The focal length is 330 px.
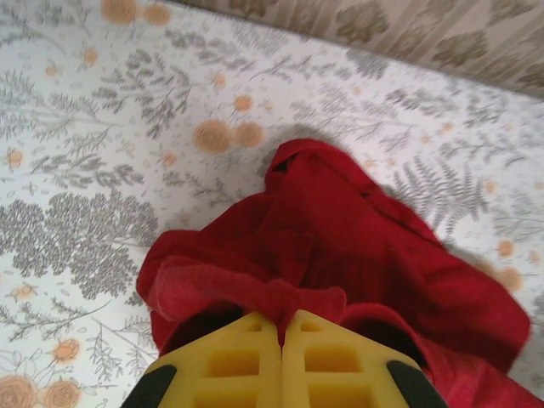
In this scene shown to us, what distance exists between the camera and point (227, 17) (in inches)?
15.71

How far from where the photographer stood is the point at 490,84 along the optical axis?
466mm

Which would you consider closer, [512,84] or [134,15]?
[134,15]

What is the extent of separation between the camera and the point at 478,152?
43.5 cm

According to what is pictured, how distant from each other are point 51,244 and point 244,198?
19.3 cm

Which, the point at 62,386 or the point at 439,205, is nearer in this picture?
the point at 62,386

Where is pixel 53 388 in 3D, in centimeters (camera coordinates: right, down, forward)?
(-20.0, 16.5, 29.5)

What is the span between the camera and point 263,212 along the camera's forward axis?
34.2cm

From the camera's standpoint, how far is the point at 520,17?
0.38m

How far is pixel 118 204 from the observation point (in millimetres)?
334

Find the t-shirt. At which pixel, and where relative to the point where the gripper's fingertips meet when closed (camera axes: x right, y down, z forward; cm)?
[357, 246], offset (8.4, 1.0, 25.1)

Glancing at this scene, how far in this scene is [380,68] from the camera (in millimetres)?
428

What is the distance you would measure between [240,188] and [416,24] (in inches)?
11.59

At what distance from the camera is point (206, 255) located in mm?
261

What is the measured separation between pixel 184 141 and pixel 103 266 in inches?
5.96

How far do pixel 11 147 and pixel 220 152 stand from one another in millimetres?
205

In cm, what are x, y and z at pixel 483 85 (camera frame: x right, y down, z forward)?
(29.2, -16.7, 45.9)
